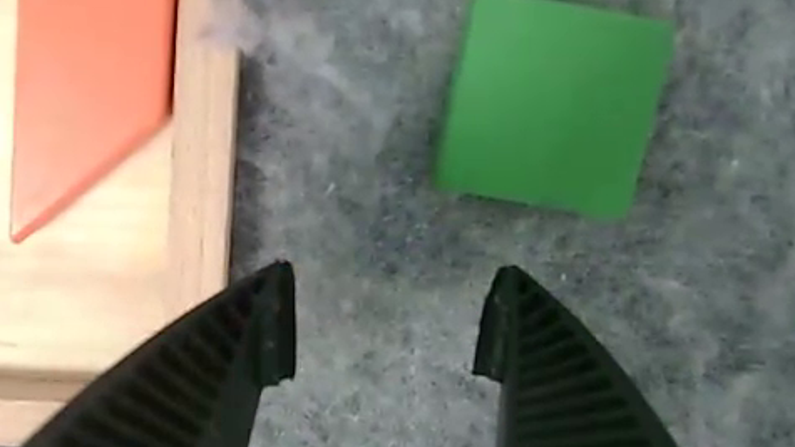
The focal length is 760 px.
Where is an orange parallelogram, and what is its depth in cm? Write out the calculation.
Location: (92, 52)
Opposite edges: (17, 31), (172, 38)
Span in pixels = √((172 - 17)² + (38 - 31)²) = 155 px
Actual span ≈ 2.8 cm
Depth = focal length · actual span / span in pixels = 760 · 2.8 / 155 = 13.7 cm
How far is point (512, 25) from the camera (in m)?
0.137
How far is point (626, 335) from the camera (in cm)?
15.6
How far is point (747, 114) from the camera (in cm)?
15.0
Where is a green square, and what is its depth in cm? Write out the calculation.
Location: (556, 99)
Opposite edges: (451, 84), (653, 125)
Span in pixels = √((653 - 451)² + (125 - 84)²) = 206 px
Actual span ≈ 3.8 cm
Depth = focal length · actual span / span in pixels = 760 · 3.8 / 206 = 14.0 cm
